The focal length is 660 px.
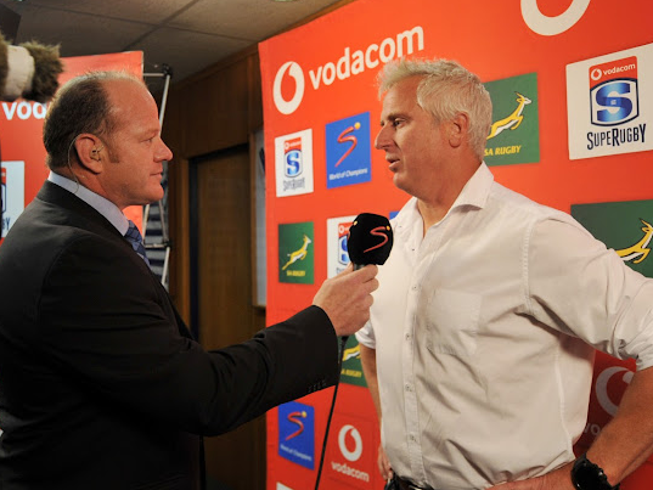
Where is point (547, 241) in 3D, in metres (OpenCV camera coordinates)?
(0.45, -0.01, 1.34)

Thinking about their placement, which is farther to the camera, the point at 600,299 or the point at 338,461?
the point at 338,461

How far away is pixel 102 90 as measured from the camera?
135 cm

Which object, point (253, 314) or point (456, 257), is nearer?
point (456, 257)

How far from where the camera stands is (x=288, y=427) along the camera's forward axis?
269 centimetres

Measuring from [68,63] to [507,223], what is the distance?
2.23 metres

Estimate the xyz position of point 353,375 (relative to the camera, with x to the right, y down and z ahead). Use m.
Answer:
(0.10, 0.47, 2.36)

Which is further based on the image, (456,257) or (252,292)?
(252,292)

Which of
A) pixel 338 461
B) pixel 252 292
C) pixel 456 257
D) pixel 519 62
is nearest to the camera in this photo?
pixel 456 257

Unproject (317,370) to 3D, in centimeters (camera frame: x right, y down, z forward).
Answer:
(-2, 23, 121)

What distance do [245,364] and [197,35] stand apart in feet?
10.3

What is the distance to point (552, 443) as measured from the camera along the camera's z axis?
136 cm

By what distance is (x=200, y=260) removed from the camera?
190 inches

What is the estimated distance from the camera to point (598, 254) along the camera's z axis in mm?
1301

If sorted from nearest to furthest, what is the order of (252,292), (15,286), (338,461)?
(15,286), (338,461), (252,292)

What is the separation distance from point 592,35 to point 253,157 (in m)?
2.68

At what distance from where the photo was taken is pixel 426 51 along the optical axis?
2076 millimetres

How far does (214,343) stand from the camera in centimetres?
467

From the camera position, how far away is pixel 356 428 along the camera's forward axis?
7.68 ft

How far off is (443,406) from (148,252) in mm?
2777

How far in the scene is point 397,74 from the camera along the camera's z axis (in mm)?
1638

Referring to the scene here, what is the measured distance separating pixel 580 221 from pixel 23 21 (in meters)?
3.18

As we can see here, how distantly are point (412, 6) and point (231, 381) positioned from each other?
1.48 meters
